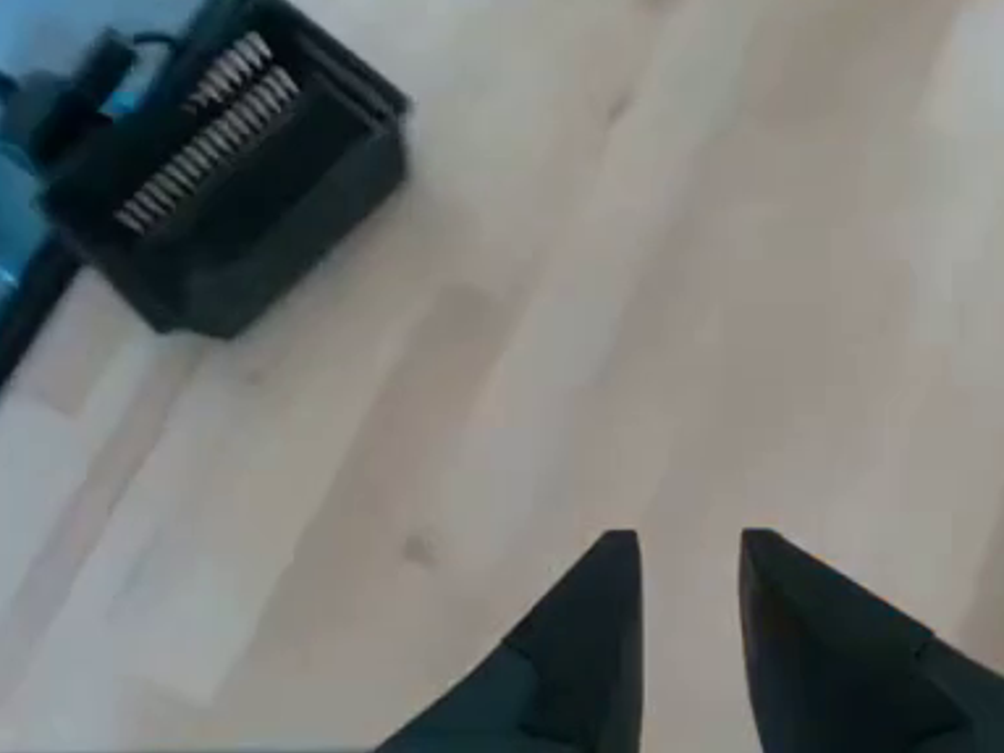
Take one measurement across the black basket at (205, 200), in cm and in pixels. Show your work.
Physical size ≈ 12.0 cm
Edge pixels: (162, 87), (319, 260)
Size in pixels = √((319 − 162)² + (260 − 87)²) = 234 px
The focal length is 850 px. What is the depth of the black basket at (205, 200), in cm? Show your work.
Depth = focal length × physical size / size in pixels = 850 × 12.0 / 234 = 43.6 cm
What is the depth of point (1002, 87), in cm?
42.3
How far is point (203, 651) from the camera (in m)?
0.38
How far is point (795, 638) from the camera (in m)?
0.09
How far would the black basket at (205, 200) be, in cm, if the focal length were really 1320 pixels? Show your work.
Depth = focal length × physical size / size in pixels = 1320 × 12.0 / 234 = 67.7 cm
